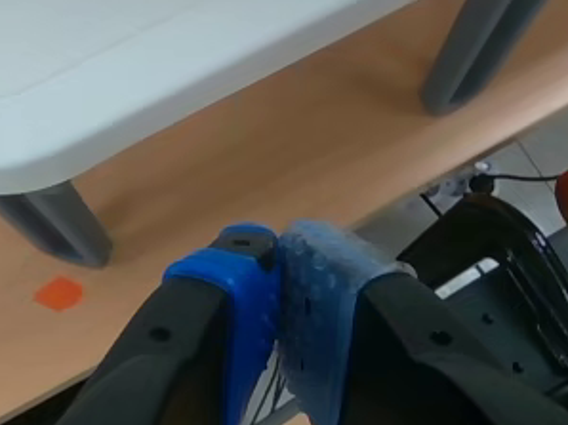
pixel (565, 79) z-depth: 19.3 inches
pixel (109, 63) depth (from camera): 9.2 inches
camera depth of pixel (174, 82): 9.2 inches
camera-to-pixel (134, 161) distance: 17.8 inches
